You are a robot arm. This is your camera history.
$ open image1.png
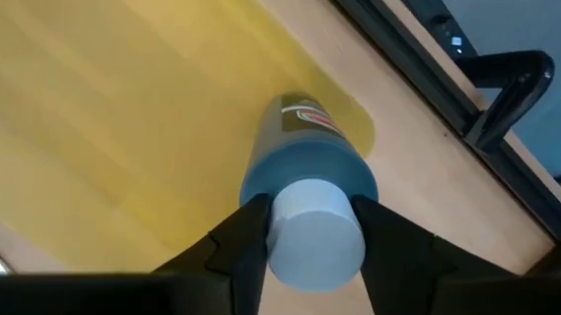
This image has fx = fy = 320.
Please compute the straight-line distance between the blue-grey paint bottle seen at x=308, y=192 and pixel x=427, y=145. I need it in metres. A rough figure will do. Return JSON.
{"result_m": 0.20}
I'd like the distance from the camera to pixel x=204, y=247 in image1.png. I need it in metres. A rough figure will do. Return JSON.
{"result_m": 0.07}
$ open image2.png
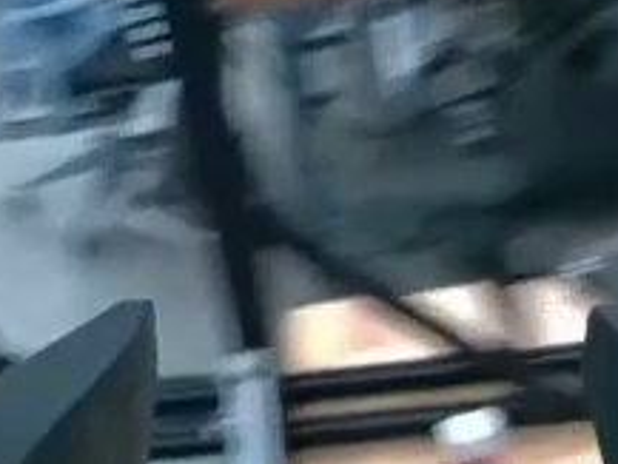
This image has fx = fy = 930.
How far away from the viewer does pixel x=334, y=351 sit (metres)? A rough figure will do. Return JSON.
{"result_m": 0.87}
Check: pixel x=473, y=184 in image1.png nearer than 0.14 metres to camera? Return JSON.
{"result": false}
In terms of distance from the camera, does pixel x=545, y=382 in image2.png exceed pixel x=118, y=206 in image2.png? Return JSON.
{"result": false}
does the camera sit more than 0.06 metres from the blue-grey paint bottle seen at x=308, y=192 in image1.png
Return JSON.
{"result": true}
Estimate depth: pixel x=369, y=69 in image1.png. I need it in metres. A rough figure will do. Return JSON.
{"result_m": 0.24}
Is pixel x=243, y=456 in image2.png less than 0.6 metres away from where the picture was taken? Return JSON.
{"result": false}
